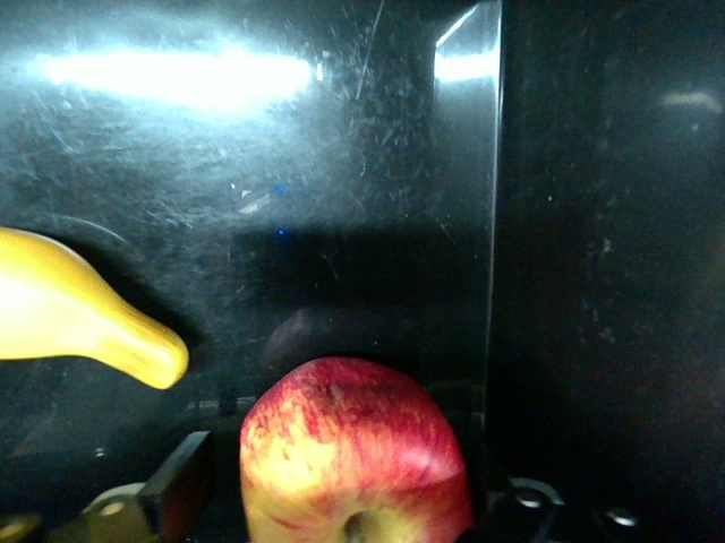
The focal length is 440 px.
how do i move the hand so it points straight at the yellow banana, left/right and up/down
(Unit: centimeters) 8.0 to the left, then 5.6 up
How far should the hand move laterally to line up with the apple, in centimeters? 0.7 to the right
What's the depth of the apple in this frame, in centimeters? 11.7
